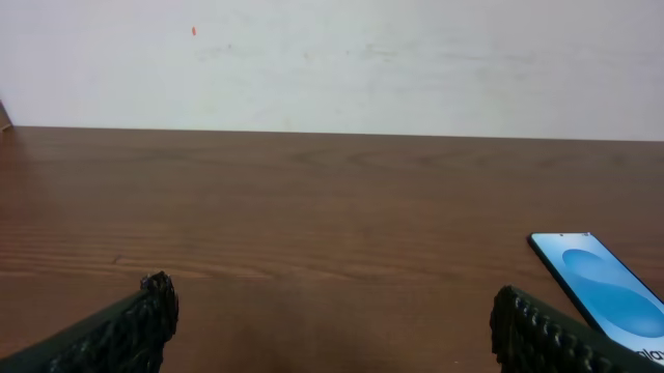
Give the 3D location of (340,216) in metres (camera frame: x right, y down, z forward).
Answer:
(0.008, 0.035, 0.403)

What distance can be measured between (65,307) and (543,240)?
462mm

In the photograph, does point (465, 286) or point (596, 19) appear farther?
point (596, 19)

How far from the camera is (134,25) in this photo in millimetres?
521

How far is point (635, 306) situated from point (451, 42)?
423 millimetres

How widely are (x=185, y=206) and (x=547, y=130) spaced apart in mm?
623

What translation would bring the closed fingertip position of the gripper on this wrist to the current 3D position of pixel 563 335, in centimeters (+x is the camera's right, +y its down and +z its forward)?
(4.8, -0.3, -2.7)

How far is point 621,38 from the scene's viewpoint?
537 millimetres

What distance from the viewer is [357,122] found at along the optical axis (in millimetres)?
604

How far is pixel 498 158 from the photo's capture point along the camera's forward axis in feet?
1.817

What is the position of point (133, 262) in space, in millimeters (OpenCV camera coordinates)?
(-196, 74, 327)

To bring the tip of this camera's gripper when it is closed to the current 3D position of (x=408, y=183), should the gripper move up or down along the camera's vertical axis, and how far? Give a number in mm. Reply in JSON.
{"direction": "up", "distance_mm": 38}

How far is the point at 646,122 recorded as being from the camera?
611 millimetres

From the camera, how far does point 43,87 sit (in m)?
0.567

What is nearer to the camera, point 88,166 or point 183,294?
point 183,294

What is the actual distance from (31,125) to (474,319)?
770 mm

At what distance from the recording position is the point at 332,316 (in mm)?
283

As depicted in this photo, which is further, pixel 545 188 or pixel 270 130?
pixel 270 130

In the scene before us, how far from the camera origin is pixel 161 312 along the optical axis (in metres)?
0.093

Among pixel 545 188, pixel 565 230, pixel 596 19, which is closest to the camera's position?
pixel 565 230

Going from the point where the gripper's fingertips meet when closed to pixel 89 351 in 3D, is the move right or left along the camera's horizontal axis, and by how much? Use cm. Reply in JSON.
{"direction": "left", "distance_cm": 4.7}

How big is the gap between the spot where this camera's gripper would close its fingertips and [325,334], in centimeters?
19.4

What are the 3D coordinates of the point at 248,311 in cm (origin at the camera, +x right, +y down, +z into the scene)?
(-7.3, 10.6, 28.5)

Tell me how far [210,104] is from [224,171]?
16.8 centimetres

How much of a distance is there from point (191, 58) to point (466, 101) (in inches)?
18.45

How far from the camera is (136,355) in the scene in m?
0.082

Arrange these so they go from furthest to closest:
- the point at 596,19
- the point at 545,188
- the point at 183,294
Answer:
the point at 596,19
the point at 545,188
the point at 183,294
